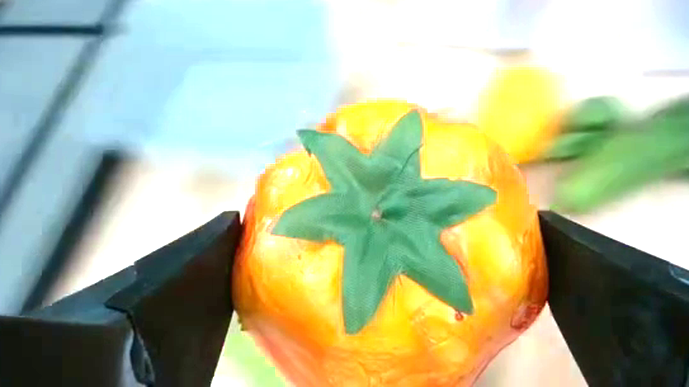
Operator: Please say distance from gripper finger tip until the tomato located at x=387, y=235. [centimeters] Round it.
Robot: 3 centimeters.
